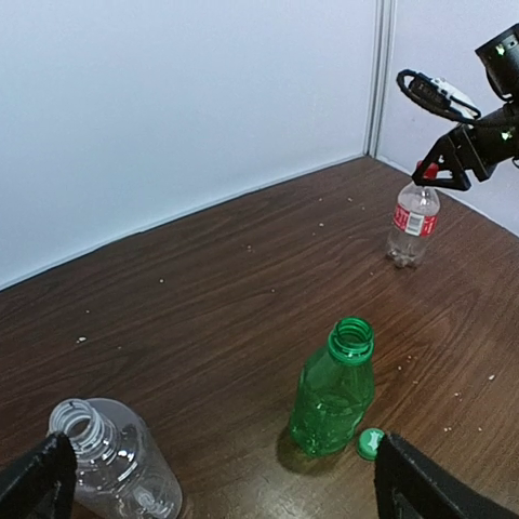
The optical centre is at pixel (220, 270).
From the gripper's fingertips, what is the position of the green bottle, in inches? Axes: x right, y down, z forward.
[3.1, 1.3, 5.5]
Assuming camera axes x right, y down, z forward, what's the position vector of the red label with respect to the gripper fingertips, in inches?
[10.2, -4.6, 13.7]
